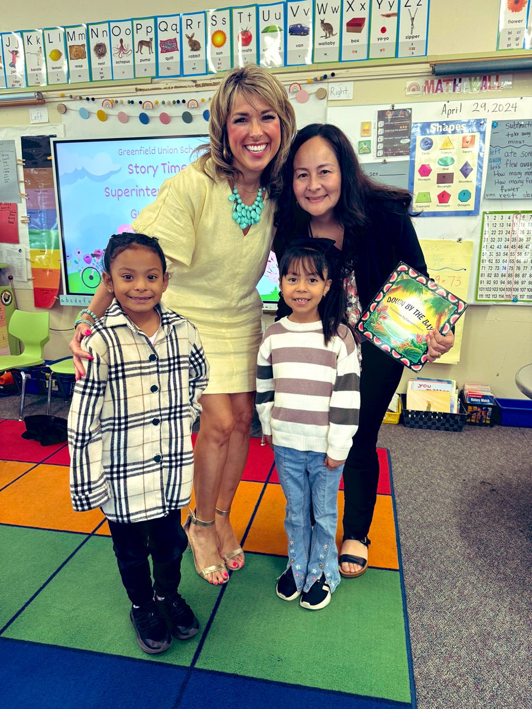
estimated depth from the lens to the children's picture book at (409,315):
1.64 meters
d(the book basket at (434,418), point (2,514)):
1.94 meters
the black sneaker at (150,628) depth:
1.57 meters
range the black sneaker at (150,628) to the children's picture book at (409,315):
1.07 meters
